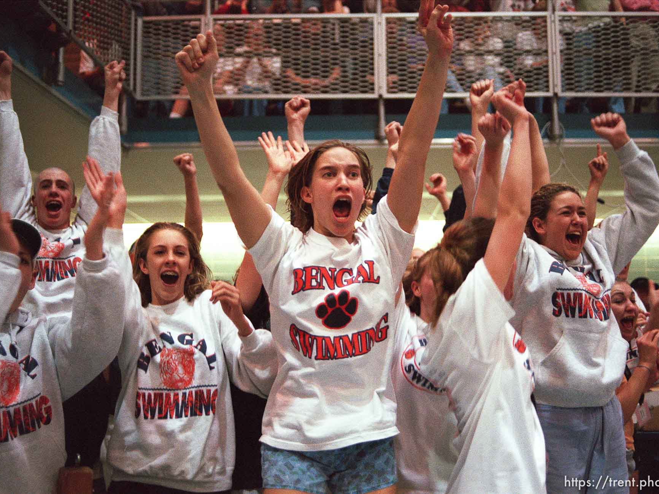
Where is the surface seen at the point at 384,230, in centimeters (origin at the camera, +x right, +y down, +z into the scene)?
(14, -4, 178)

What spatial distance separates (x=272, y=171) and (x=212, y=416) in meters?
0.77

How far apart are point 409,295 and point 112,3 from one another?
145 inches

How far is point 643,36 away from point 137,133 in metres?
4.05

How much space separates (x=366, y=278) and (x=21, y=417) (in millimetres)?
1025

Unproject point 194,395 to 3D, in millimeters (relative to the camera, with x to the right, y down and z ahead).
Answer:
(-399, 439, 1993)

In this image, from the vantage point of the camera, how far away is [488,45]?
5.27 metres

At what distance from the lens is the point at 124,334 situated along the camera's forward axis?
201cm

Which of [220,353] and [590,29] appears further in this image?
[590,29]

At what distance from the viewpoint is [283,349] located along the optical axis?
169cm

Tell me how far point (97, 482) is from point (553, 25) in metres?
4.64

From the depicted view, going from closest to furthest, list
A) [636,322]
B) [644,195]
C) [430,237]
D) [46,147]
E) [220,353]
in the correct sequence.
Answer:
[220,353] < [644,195] < [636,322] < [46,147] < [430,237]

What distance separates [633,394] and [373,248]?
136cm

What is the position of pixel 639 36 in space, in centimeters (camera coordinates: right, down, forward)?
(244, -165, 535)

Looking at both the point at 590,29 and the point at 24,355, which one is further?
the point at 590,29

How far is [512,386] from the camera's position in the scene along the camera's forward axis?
62.2 inches

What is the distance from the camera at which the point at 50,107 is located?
4156mm

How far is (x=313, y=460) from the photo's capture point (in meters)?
1.59

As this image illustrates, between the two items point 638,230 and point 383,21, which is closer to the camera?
point 638,230

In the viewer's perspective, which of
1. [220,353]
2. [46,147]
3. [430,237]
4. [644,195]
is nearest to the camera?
[220,353]

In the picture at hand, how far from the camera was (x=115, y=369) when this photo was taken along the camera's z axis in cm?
224

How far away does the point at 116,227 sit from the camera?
1.90m

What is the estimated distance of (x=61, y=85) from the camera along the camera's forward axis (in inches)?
158
